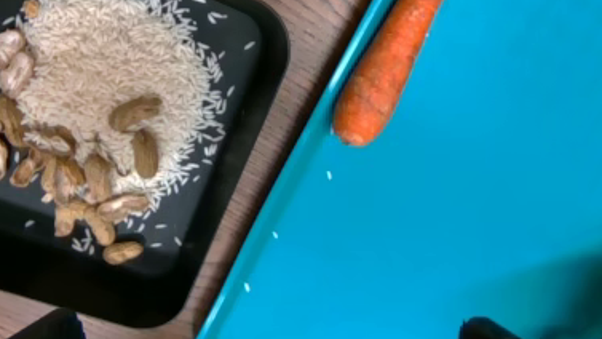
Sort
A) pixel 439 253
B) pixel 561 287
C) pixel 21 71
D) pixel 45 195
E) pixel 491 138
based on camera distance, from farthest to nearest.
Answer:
pixel 561 287 > pixel 439 253 > pixel 491 138 > pixel 45 195 > pixel 21 71

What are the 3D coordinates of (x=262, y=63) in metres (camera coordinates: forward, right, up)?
(0.275, -0.021, 0.057)

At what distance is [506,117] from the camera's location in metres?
0.308

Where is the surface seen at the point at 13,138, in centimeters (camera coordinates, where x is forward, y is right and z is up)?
(26.4, -15.2, 1.6)

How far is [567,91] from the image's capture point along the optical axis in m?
0.308

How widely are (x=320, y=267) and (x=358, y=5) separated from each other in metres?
0.158

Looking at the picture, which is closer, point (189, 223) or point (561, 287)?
point (189, 223)

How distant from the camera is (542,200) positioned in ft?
1.086

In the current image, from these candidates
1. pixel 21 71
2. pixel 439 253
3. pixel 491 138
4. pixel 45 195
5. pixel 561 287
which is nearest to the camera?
pixel 21 71

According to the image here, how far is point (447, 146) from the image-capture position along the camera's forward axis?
0.310 meters

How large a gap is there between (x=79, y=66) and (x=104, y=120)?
3.1 cm

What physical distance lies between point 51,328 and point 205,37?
20.8cm

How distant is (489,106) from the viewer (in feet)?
0.998

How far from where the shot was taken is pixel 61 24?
0.253m

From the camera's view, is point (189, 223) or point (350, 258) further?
point (350, 258)

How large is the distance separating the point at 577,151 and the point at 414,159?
10.2 cm

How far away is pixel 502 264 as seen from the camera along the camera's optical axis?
0.344 meters

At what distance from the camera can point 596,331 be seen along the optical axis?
37.5 cm

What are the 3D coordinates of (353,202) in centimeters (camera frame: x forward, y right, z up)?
(31.4, 3.1, -1.9)

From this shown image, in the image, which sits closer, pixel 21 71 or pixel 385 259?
pixel 21 71

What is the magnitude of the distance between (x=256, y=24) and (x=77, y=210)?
14.2 cm

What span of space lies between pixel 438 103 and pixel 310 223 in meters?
0.102

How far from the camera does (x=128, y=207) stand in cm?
28.8
